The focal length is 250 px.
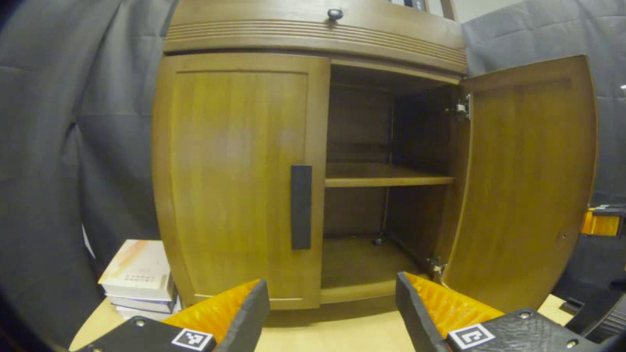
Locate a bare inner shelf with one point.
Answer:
[386,174]

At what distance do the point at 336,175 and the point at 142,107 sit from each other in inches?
32.87

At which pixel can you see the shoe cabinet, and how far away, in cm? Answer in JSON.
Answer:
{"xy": [314, 27], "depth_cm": 35.0}

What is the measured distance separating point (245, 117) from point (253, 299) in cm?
31.4

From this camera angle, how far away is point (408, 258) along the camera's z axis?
664 millimetres

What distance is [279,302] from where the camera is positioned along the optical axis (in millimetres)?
464

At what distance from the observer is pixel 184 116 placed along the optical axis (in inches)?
13.80

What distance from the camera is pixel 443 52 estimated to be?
38.0 centimetres

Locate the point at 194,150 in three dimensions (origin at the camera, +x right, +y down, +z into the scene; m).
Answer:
(-0.193, -0.044, 0.365)

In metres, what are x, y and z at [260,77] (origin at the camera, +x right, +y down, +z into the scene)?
(-0.086, -0.177, 0.360)

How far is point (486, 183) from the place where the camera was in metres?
0.365

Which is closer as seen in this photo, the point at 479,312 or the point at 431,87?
the point at 479,312

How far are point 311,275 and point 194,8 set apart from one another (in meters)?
0.616

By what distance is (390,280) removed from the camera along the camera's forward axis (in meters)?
0.555

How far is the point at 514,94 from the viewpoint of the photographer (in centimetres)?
28.5

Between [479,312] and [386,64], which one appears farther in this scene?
[386,64]

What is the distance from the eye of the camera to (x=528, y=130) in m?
0.267

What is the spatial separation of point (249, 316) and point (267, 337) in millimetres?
518

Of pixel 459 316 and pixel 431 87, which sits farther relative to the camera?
pixel 431 87
